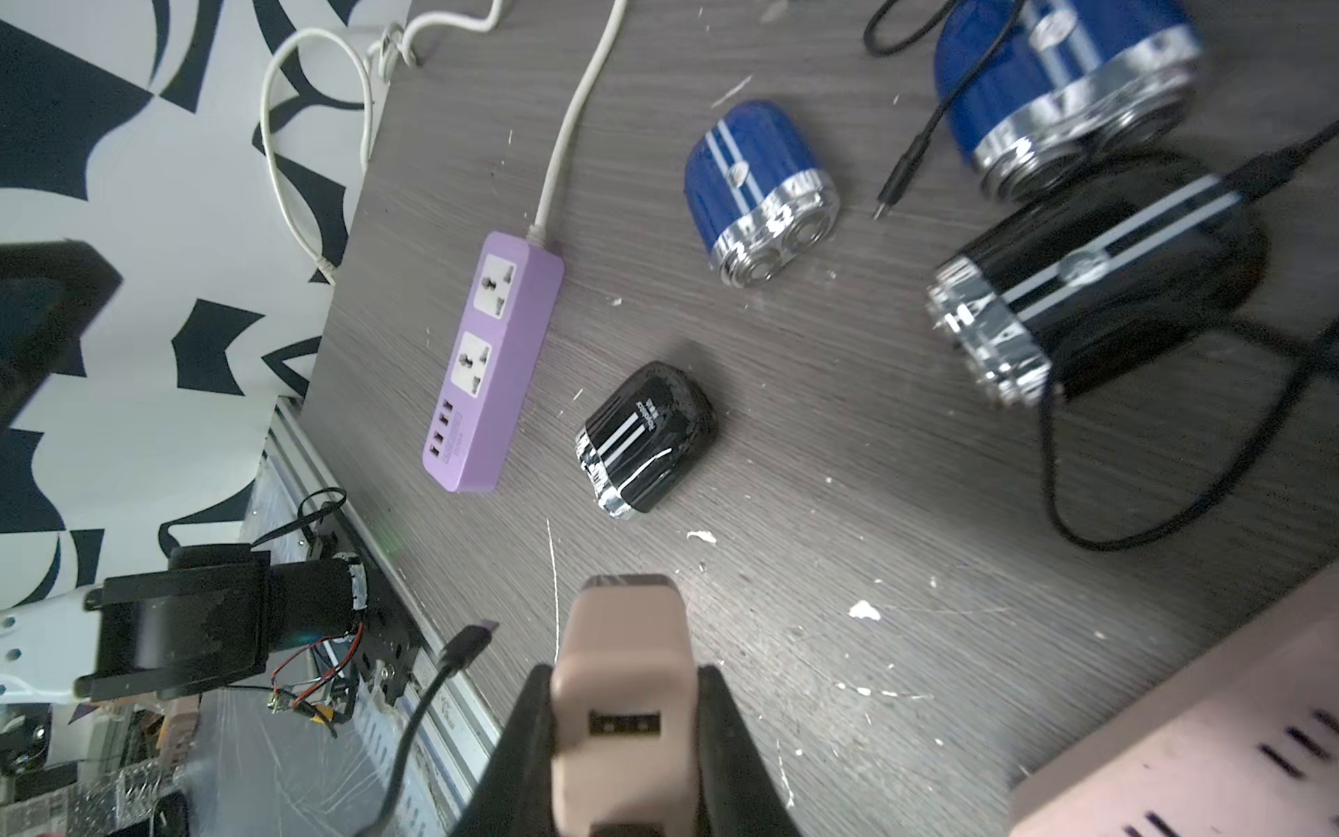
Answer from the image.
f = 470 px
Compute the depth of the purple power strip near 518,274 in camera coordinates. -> 28.5 cm
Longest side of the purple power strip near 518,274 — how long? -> 15.4 cm
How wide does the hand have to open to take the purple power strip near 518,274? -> 5.5 cm
